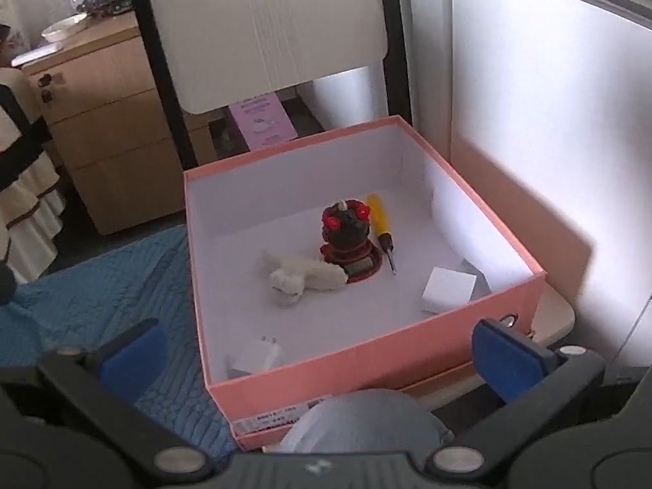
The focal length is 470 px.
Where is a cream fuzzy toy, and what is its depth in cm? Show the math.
Pixel: (293, 274)
Endpoints: (269, 279), (347, 279)
Span in the image = 347 - 269 = 78 px
Real span ≈ 9.0 cm
Distance = focal length * real span / span in the image = 470 * 9.0 / 78 = 54.2 cm
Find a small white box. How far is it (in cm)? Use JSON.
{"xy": [449, 288], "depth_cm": 50.0}
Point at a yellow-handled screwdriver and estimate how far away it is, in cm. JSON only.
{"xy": [382, 216], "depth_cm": 63.0}
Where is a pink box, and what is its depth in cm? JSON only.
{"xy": [282, 187], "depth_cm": 65.1}
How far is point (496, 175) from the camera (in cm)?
55.8
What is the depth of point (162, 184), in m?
1.27
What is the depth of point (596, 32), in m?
0.33
